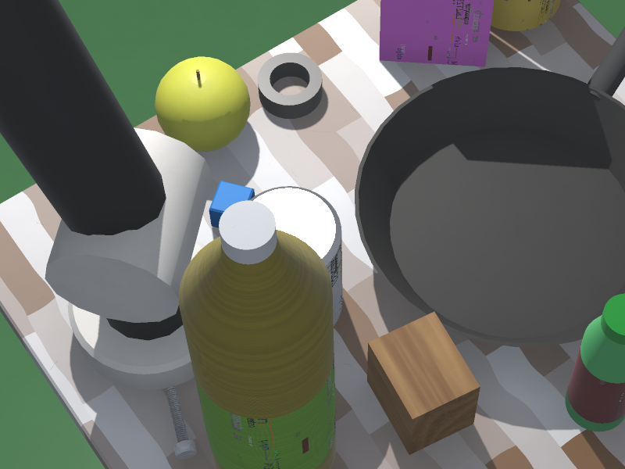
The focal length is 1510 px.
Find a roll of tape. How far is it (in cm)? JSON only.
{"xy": [290, 69], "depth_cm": 121.2}
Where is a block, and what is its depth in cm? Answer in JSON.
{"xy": [422, 382], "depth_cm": 101.4}
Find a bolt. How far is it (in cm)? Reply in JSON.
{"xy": [183, 440], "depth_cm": 105.4}
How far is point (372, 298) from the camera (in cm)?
111.8
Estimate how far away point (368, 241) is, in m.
1.096
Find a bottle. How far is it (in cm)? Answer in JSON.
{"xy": [262, 345], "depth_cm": 83.1}
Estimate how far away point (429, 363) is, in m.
1.021
